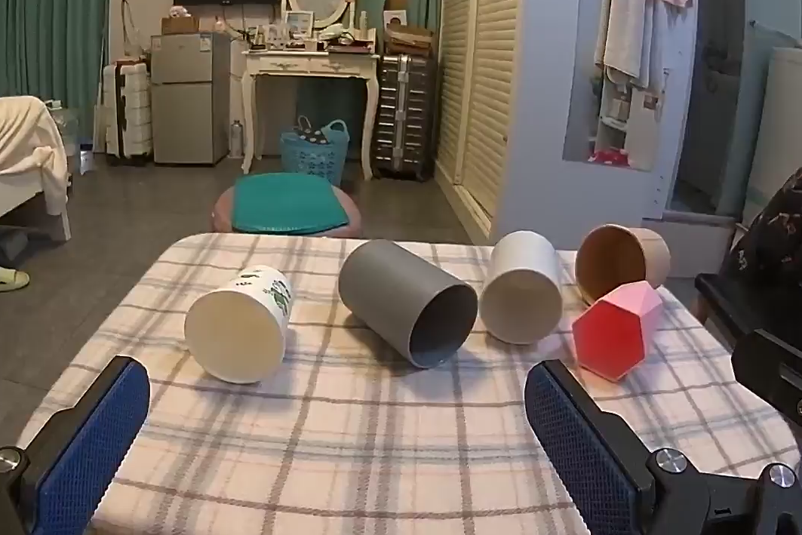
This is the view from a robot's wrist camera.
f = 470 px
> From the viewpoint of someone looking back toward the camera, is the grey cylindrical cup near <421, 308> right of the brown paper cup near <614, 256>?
yes
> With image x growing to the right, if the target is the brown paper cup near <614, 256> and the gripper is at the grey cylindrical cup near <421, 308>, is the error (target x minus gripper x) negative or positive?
positive
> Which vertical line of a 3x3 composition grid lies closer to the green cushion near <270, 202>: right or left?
left
